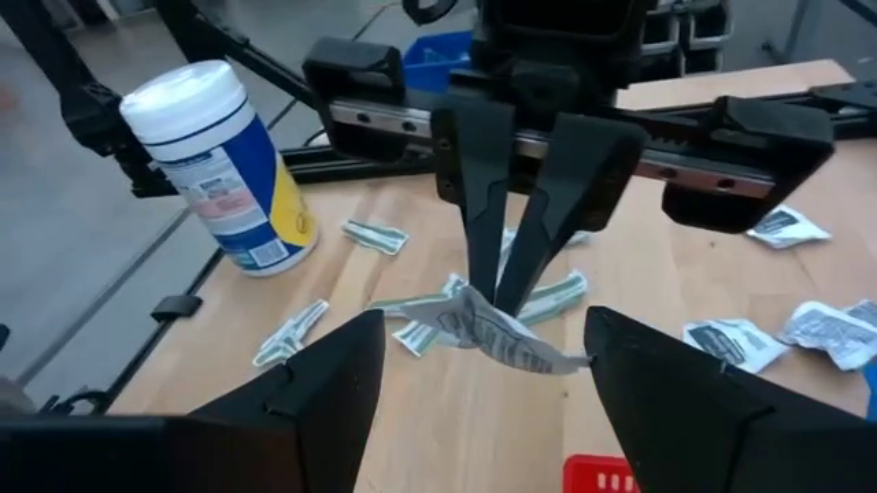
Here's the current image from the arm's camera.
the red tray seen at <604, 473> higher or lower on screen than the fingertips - lower
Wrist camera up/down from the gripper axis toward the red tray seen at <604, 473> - down
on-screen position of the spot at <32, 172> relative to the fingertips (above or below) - above
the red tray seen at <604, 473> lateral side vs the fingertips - right
